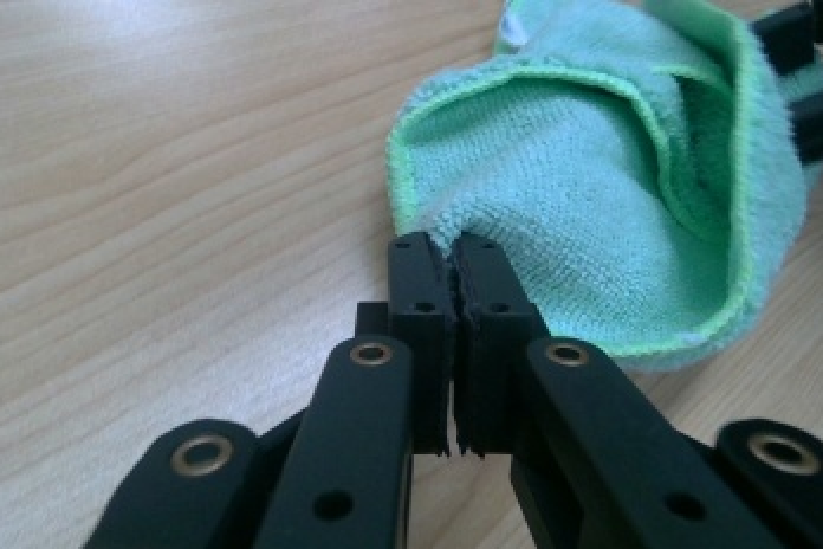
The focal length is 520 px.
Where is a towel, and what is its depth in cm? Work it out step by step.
Position in the image: (597, 150)
Opposite edges: (441, 73), (788, 247)
Apparent size = √((788 − 441)² + (247 − 73)²) = 388 px
True size ≈ 9.5 cm
Depth = focal length × true size ÷ apparent size = 520 × 9.5 ÷ 388 = 12.7 cm
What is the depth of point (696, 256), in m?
0.140
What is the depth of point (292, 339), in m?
0.134
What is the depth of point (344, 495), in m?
0.053
